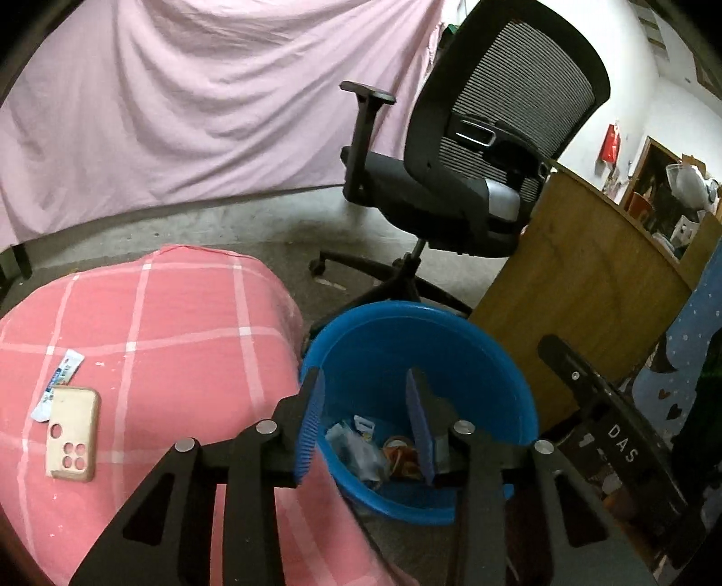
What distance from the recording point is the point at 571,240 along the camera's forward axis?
444 millimetres

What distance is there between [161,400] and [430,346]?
32.4 centimetres

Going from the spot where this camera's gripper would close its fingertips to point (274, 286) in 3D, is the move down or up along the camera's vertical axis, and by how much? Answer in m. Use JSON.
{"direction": "up", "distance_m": 0.055}

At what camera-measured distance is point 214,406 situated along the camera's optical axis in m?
0.154

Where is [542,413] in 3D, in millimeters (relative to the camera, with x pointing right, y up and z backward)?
(437, -266, -532)

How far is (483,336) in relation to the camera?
345mm

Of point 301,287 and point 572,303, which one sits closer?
point 572,303

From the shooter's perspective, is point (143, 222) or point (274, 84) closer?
point (274, 84)

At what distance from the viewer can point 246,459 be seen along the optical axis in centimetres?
6.1

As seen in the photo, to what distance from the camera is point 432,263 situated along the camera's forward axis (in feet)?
4.514

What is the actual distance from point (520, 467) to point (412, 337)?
12.10 inches

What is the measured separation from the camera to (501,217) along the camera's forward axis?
0.507 m

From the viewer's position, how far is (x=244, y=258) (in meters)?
0.312

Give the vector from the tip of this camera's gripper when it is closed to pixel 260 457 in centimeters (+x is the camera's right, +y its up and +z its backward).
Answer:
(-2.7, -0.6, 6.8)

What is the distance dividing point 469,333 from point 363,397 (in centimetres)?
20.2

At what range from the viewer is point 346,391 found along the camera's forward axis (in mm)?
408

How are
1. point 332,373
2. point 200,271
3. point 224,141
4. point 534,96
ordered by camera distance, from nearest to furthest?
point 200,271
point 332,373
point 534,96
point 224,141

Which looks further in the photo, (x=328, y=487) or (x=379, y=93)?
(x=379, y=93)

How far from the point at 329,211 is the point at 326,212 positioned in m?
0.014

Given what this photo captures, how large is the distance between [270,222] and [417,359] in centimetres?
92.1

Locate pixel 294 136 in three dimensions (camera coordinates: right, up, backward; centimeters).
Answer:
(-24.2, 59.6, -83.2)

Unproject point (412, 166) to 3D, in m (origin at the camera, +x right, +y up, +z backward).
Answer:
(0.089, 0.246, -0.445)

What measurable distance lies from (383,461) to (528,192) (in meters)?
0.646

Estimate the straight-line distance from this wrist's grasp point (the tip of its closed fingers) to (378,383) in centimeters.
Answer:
30.6

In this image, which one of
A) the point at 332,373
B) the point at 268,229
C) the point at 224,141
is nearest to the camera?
the point at 332,373

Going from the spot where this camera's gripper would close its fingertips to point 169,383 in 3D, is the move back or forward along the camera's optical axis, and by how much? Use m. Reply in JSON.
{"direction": "forward", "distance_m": 0.024}

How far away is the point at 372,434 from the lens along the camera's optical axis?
456mm
